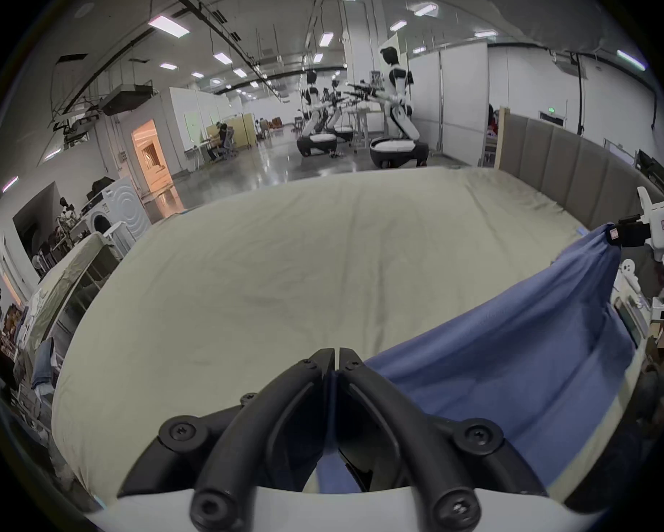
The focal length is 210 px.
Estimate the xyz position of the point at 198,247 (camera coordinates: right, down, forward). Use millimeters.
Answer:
(-397, -53, 530)

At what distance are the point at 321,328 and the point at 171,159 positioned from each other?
25.891ft

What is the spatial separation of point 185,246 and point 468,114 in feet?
10.680

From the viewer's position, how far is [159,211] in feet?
9.402

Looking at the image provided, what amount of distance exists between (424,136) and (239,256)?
3.981 meters

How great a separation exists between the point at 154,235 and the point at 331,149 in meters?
3.334

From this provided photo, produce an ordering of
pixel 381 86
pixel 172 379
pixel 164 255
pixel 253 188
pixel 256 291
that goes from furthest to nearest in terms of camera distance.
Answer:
pixel 253 188 → pixel 381 86 → pixel 164 255 → pixel 256 291 → pixel 172 379

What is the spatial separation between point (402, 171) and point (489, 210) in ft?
1.421

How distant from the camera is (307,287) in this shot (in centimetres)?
36.1

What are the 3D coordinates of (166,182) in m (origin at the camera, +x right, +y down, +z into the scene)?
(-5.820, -2.896, 5.270)

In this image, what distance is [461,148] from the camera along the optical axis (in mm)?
2268

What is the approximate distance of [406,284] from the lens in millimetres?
337

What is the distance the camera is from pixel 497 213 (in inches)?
18.99

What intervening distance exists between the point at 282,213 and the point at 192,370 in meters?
0.487

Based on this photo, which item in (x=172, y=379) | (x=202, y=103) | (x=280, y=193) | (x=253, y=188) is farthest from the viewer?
(x=202, y=103)

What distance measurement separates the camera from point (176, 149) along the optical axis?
4695 millimetres

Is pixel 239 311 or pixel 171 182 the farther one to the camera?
pixel 171 182

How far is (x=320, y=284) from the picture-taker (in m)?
0.363

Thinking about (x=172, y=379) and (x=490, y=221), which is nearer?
(x=172, y=379)

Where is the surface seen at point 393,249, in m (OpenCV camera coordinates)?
(0.128, -0.034, 0.413)

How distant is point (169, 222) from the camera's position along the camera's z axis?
2.536 feet

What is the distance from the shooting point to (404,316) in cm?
29.0

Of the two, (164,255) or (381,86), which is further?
(381,86)
